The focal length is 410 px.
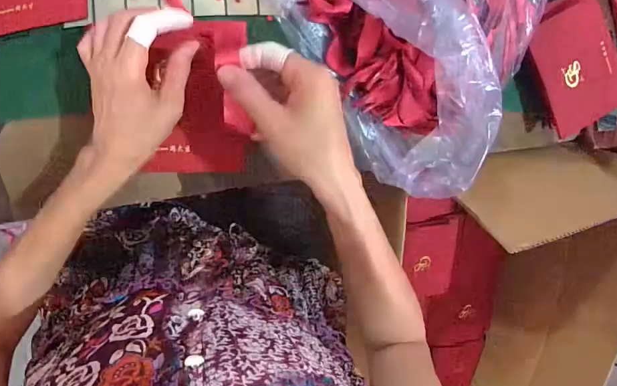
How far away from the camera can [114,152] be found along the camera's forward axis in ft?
0.924

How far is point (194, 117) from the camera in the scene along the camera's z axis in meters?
0.361

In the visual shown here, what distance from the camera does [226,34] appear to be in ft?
1.101

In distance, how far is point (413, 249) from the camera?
2.291 ft

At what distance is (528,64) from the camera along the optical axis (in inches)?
18.52

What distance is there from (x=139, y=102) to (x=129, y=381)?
192mm

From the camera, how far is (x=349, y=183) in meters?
0.309

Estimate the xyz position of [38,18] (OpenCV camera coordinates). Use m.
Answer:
(-0.232, -0.167, 0.292)

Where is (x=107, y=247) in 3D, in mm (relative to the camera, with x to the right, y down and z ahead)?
(-230, 64, 433)

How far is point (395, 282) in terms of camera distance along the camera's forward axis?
1.209 feet

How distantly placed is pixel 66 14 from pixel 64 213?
0.185 m

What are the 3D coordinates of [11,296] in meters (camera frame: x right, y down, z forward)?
(-0.244, 0.089, 0.272)

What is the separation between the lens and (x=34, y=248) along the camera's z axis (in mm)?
280

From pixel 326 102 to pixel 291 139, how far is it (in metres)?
0.037

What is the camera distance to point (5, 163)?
1.052 ft
